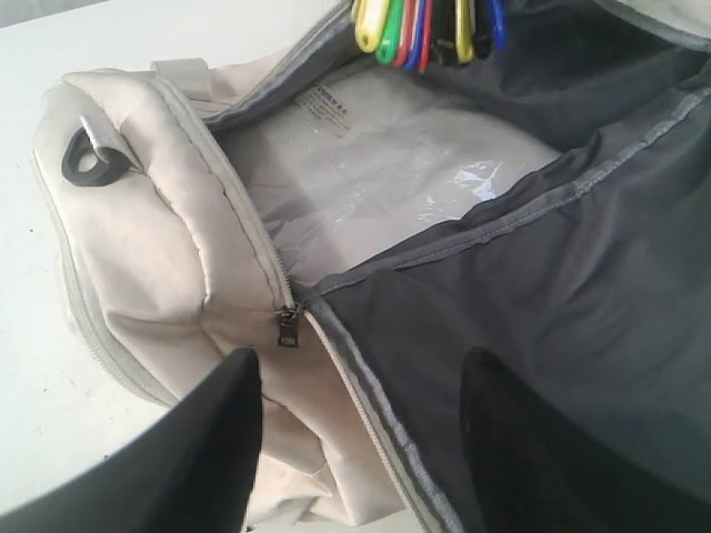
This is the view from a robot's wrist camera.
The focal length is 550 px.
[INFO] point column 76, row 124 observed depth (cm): 28
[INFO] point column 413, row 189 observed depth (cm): 43
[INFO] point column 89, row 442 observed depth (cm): 37
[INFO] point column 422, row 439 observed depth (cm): 26
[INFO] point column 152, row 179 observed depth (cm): 26
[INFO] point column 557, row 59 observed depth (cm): 43
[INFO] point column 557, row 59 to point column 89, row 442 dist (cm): 44
